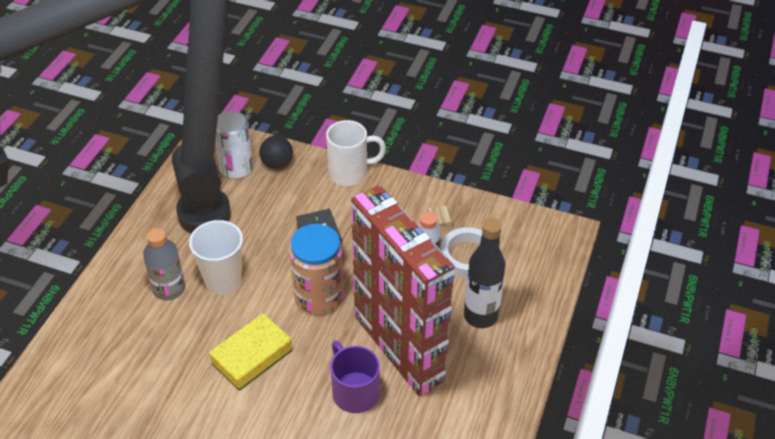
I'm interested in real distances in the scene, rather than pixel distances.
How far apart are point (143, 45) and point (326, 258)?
2113 mm

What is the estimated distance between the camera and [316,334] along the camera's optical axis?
66.31 inches

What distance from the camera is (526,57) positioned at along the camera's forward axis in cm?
343.6

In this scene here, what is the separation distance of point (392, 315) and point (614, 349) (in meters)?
0.507

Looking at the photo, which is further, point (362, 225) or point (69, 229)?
point (69, 229)

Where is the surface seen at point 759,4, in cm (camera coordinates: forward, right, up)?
(365.4, 136.7, 79.2)

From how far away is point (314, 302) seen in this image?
1.680 meters

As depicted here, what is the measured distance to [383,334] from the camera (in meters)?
1.620

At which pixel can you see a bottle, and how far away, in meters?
(164, 266), 1.664 meters

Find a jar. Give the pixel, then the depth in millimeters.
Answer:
[316,269], 1615 millimeters

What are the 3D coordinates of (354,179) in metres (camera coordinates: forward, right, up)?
(1.912, -0.064, 0.077)

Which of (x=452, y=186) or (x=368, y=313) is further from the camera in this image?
(x=452, y=186)

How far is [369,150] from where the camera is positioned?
311.8cm

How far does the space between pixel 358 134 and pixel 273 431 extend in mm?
619

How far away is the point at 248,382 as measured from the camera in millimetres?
1612

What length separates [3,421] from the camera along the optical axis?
61.71 inches

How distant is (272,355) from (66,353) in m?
0.350

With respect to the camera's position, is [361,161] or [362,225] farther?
[361,161]

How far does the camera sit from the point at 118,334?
168.2cm
